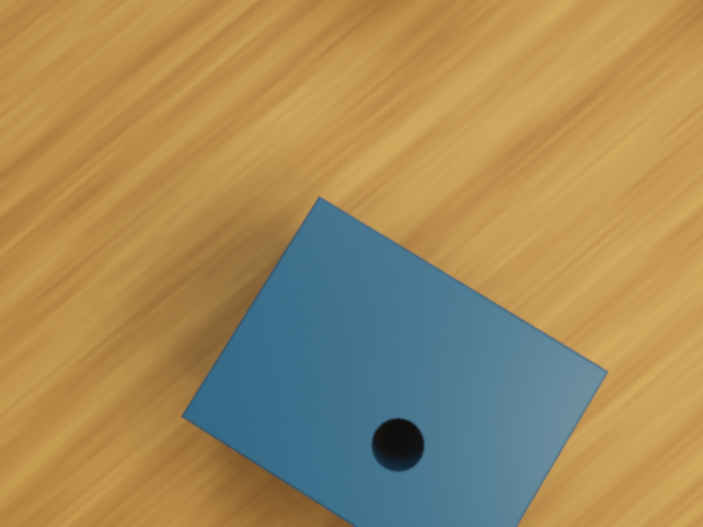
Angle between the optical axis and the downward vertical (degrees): 6°
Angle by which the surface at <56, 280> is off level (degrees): 0°
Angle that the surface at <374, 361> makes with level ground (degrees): 0°
